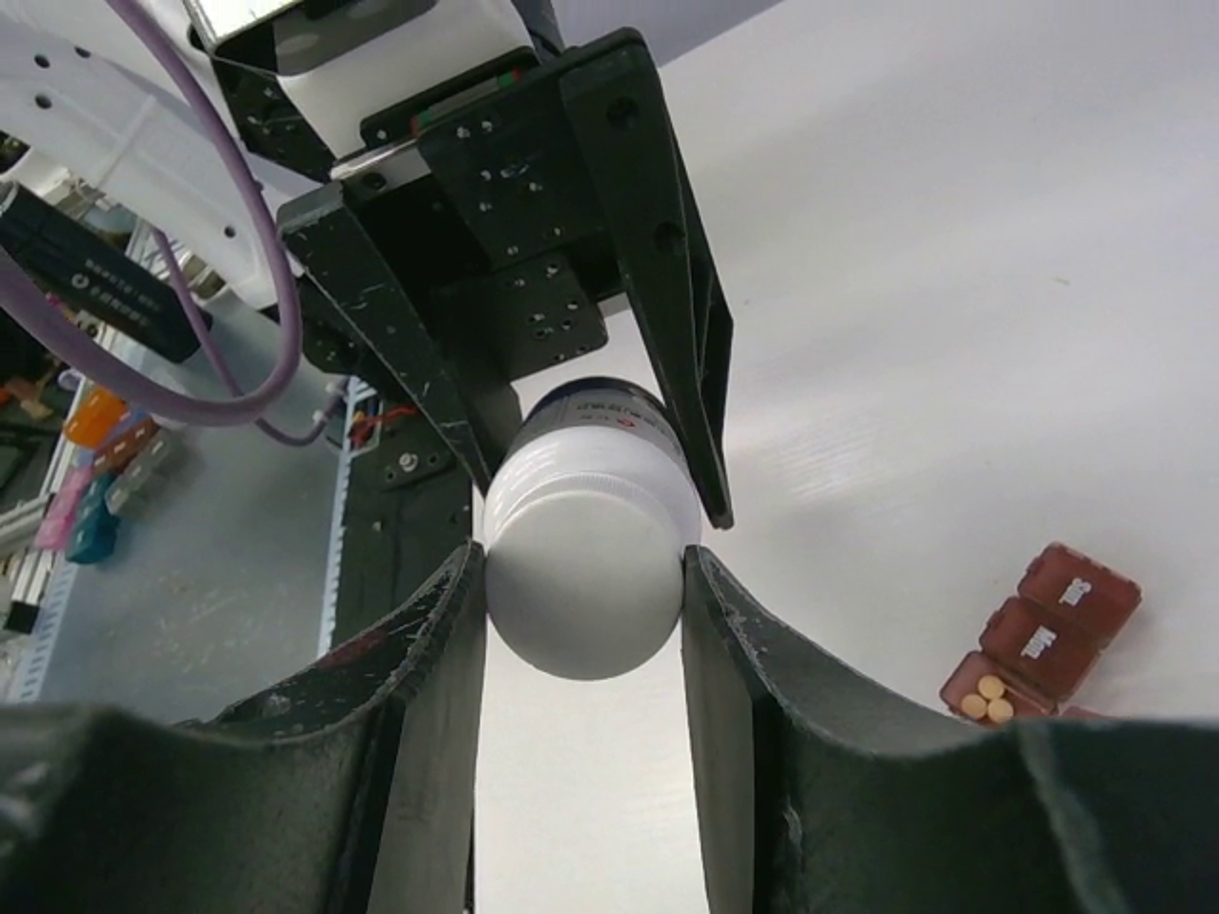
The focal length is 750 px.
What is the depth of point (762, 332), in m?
0.473
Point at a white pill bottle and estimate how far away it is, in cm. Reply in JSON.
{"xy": [595, 513], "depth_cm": 14.0}
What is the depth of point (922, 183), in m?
0.465
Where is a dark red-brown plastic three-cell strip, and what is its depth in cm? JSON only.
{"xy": [1042, 642], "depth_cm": 30.7}
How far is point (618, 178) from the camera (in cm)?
18.1
